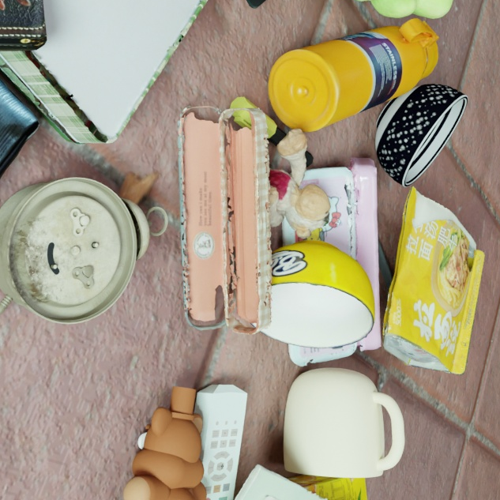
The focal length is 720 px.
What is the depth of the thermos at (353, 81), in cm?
72.8
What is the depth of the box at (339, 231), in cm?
74.1
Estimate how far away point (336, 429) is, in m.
0.663
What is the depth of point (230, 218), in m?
0.568
